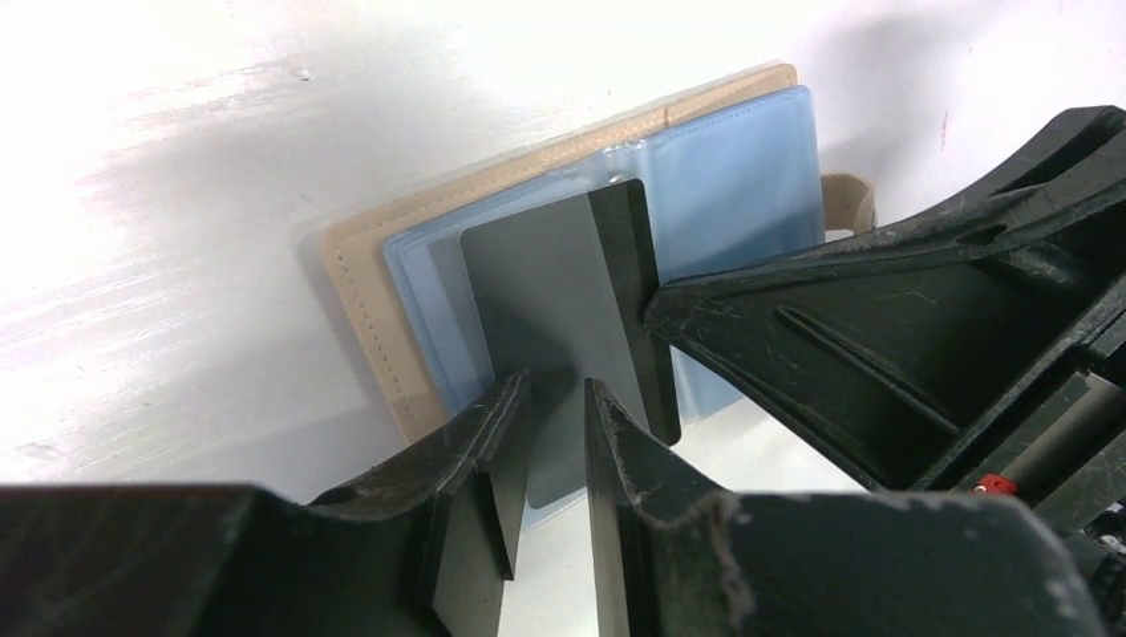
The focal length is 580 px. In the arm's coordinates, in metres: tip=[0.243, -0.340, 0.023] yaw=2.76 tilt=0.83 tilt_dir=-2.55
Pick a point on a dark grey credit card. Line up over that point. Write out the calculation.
Dark grey credit card: pixel (545, 305)
Going straight down, the gripper lands at: (532, 377)
Offset right in the image ≈ 0.004 m
Offset up in the image ≈ 0.020 m
Image right, in the arm's axes = (cos(yaw), sin(yaw)) = (cos(2.76), sin(2.76)) = (-0.928, 0.372)
Image up, in the arm's axes = (-sin(yaw), cos(yaw)) = (-0.372, -0.928)
Move = offset right * image right + offset up * image up = 0.004 * (-0.928, 0.372) + 0.020 * (-0.372, -0.928) = (-0.011, -0.017) m
Target = tip + move = (0.243, -0.340) + (-0.011, -0.017) = (0.232, -0.357) m
Length of the move = sqrt((-0.011)^2 + (-0.017)^2) = 0.02025 m
Lined up to begin with (within 0.02 m)? 0.02025 >= 0.02, so no
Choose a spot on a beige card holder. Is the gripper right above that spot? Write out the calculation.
Beige card holder: pixel (364, 284)
Going straight down, the gripper lands at: (532, 377)
Offset right in the image ≈ -0.042 m
Offset up in the image ≈ 0.029 m
Image right, in the arm's axes = (cos(yaw), sin(yaw)) = (cos(2.76), sin(2.76)) = (-0.928, 0.372)
Image up, in the arm's axes = (-sin(yaw), cos(yaw)) = (-0.372, -0.928)
Move = offset right * image right + offset up * image up = -0.042 * (-0.928, 0.372) + 0.029 * (-0.372, -0.928) = (0.028, -0.043) m
Target = tip + move = (0.243, -0.340) + (0.028, -0.043) = (0.271, -0.383) m
Length of the move = sqrt(0.028^2 + (-0.043)^2) = 0.051 m
Lined up (within 0.02 m)? 0.051 >= 0.02, so no
